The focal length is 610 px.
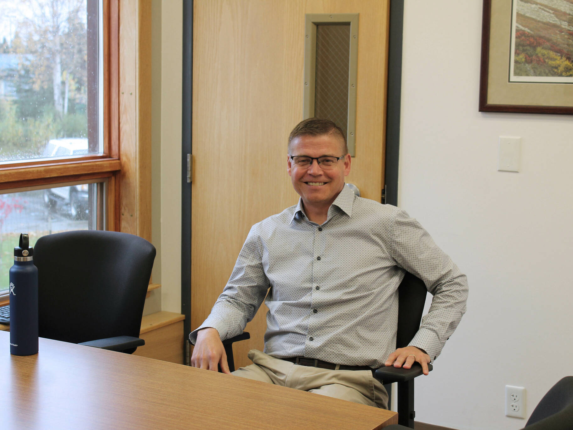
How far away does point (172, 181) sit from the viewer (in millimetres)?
2924

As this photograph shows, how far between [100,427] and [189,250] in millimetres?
1942

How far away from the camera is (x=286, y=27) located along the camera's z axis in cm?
263

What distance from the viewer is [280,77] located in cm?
266

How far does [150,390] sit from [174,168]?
1853 millimetres

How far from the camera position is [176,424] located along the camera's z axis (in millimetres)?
1028

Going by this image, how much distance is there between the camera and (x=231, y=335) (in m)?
1.79

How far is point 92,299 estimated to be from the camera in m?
1.94

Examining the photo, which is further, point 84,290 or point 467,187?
point 467,187

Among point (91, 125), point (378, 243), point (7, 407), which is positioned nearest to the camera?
point (7, 407)

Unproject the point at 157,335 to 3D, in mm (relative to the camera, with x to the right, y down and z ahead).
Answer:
(-602, 566, 2839)

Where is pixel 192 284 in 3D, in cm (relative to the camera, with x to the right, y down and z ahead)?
(-46, 34, 295)

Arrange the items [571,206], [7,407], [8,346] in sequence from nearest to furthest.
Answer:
[7,407], [8,346], [571,206]

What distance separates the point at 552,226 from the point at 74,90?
204 centimetres

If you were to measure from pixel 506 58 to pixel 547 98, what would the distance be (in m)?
0.21

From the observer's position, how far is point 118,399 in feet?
3.71

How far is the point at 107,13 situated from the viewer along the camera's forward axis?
2.76 meters

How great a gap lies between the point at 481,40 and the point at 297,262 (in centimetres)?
118

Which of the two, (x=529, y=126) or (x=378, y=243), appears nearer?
(x=378, y=243)

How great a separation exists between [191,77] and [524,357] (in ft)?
6.19

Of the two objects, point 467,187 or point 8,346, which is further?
point 467,187

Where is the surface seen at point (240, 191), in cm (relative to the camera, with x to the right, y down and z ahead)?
(-21, -11, 280)

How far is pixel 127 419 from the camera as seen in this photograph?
1048 millimetres
